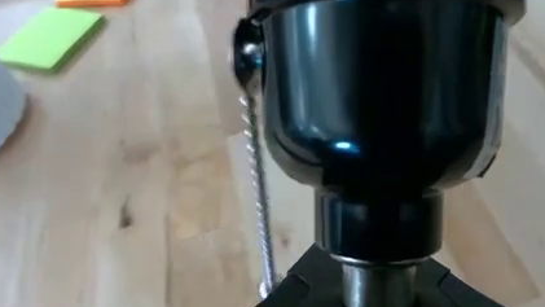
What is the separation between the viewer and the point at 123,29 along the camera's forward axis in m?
0.402

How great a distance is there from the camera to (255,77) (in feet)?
0.241

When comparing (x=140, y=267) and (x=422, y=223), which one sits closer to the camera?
(x=422, y=223)

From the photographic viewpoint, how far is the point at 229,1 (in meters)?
0.393

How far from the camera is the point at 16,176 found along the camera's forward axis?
31.3 cm

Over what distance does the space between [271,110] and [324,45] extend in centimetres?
1.5

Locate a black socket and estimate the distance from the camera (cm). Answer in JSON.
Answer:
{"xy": [383, 60], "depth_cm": 5.8}

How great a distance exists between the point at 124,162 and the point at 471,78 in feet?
0.891

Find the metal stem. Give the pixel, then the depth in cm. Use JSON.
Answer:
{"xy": [377, 299], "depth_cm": 6.1}

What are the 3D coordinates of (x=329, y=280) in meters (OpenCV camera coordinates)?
(0.010, 0.022, 0.070)

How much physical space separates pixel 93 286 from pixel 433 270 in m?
0.221

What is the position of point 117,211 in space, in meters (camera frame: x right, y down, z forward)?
(-0.096, 0.037, 0.273)

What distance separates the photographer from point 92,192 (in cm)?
28.7

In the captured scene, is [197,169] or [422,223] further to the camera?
[197,169]

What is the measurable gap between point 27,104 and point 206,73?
0.486 feet

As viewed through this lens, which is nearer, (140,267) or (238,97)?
(140,267)

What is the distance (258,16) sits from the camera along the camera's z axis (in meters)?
0.070

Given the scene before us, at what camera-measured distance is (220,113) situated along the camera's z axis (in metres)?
0.307

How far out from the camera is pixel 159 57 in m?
0.363
